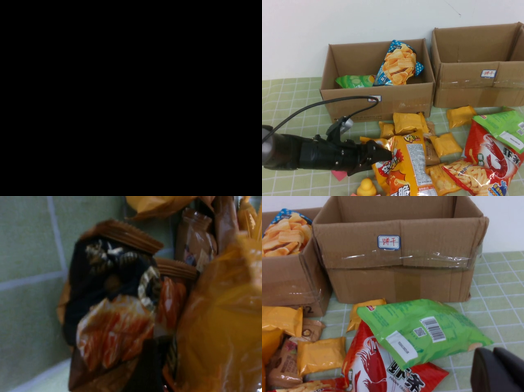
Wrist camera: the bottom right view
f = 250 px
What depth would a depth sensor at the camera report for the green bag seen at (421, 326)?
~0.340 meters

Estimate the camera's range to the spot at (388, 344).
~0.332 meters

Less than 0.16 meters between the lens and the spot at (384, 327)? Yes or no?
No

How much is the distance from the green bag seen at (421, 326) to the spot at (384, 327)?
~0.053 meters

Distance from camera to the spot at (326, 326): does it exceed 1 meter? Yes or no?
No

